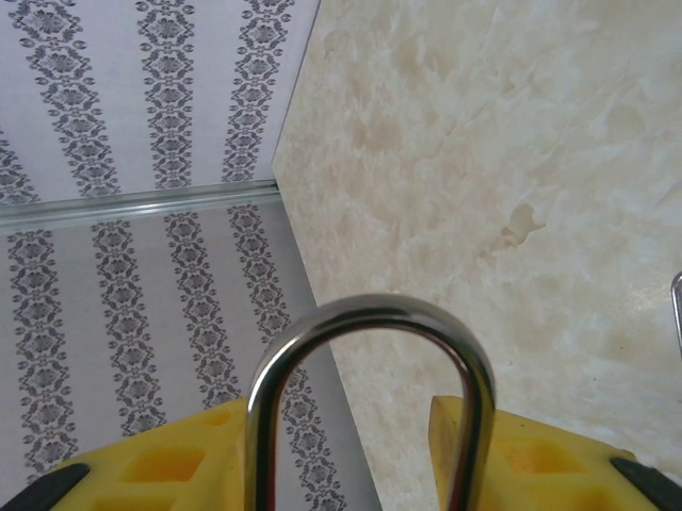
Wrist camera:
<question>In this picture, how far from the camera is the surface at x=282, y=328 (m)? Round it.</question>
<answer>0.86 metres</answer>
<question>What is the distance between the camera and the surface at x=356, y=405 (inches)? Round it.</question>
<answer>29 inches</answer>
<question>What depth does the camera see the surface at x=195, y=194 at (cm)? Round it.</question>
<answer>90 centimetres</answer>
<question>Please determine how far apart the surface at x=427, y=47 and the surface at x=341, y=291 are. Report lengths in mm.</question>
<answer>397 millimetres</answer>
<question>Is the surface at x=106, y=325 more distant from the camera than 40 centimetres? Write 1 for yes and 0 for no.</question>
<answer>1</answer>
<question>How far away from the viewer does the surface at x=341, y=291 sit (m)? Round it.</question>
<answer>0.69 metres</answer>
